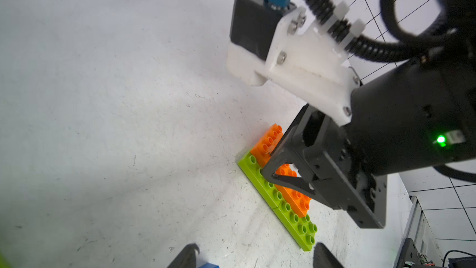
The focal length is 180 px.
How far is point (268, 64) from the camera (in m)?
0.109
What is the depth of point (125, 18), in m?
0.173
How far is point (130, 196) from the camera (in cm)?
13.3
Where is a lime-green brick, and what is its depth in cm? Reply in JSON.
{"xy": [248, 164], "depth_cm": 19.3}
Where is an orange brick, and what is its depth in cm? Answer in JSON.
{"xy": [263, 149], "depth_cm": 19.9}
